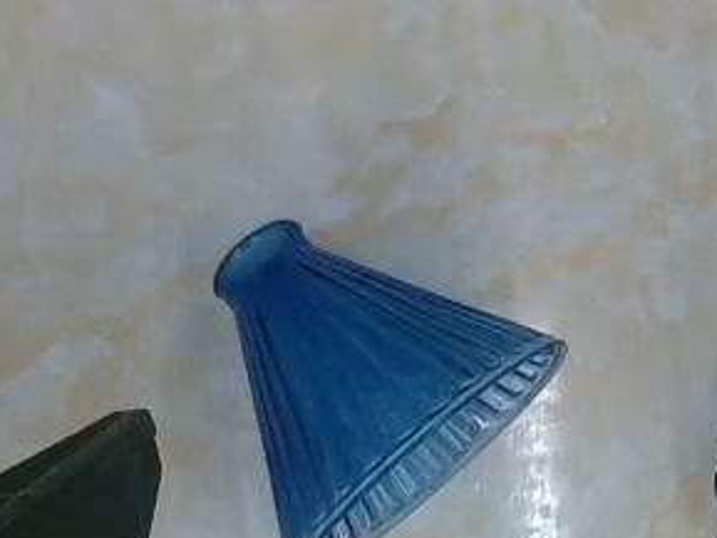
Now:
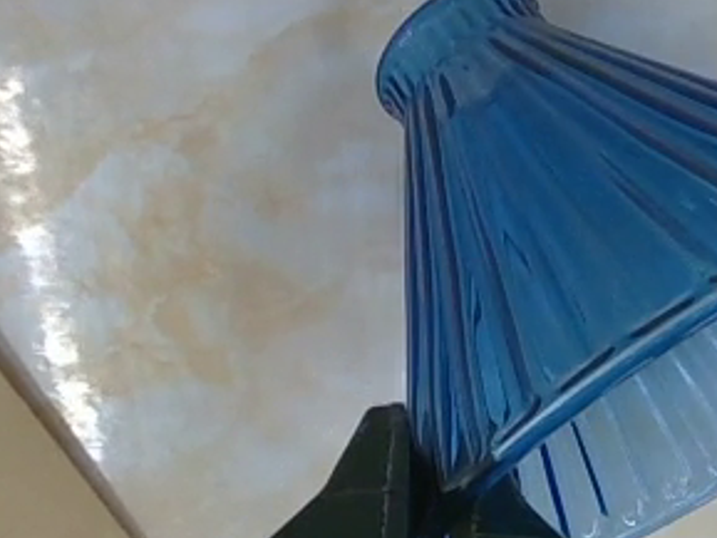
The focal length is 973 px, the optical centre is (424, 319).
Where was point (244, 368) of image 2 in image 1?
hidden
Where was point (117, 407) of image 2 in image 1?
hidden
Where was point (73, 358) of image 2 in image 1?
hidden
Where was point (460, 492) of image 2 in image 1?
on the gripper
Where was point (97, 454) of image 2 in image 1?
out of view
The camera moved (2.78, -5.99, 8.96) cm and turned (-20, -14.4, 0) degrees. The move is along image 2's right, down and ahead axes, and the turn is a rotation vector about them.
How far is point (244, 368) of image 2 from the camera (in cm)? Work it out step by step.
Match in image 1: hidden, so can't triangulate
Depth ≈ 20.4 cm
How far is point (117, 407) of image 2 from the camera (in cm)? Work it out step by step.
Match in image 1: hidden, so can't triangulate
Depth ≈ 20.6 cm
